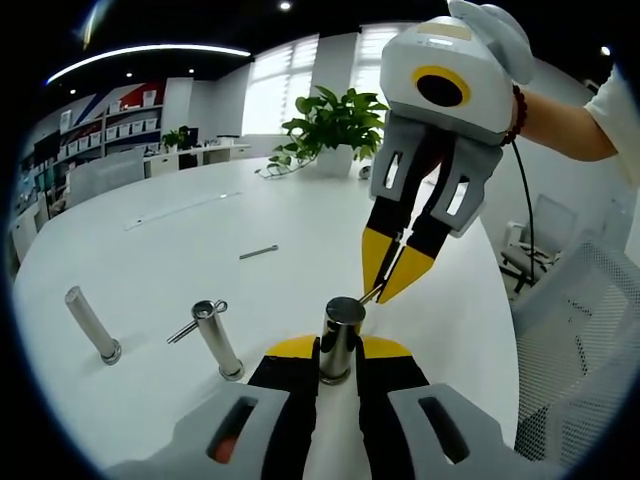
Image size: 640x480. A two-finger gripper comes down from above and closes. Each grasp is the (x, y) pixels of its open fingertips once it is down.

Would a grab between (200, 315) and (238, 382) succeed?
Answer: Yes

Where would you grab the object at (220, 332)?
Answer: [[156, 377], [259, 317]]

